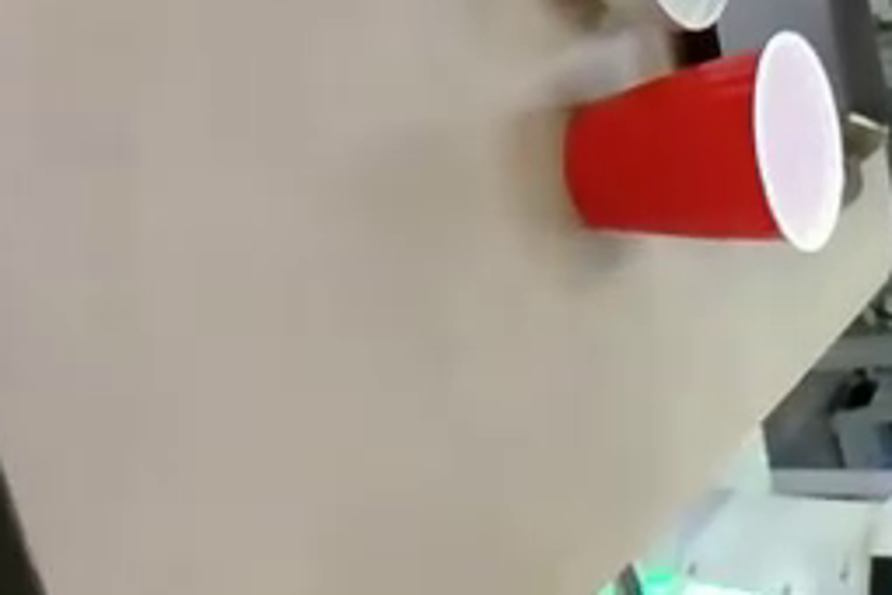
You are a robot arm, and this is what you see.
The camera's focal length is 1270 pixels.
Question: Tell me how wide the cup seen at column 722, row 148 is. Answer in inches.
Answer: about 3.0 in

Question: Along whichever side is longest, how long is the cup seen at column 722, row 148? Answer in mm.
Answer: about 131 mm

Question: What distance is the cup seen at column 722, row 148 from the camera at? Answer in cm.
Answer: about 53.4 cm

